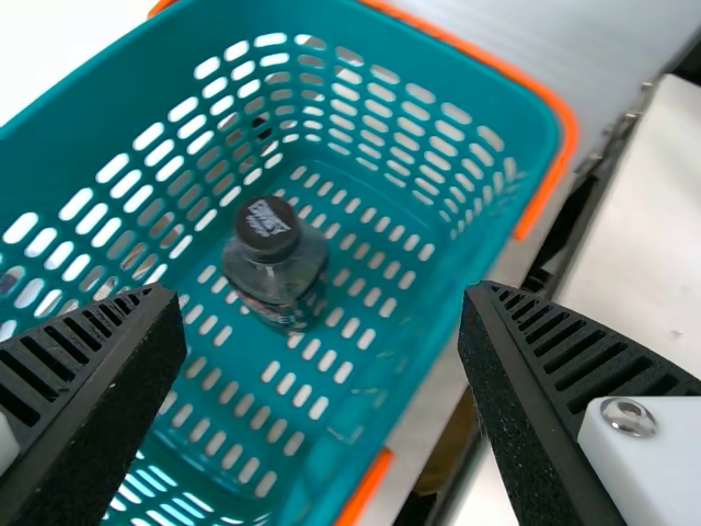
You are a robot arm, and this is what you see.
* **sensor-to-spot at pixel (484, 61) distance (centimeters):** 29.1
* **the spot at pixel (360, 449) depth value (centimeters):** 17.2
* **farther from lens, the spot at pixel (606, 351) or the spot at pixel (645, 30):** spot at pixel (645, 30)
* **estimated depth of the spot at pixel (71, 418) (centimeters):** 7.0
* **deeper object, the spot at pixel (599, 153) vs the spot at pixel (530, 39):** spot at pixel (530, 39)
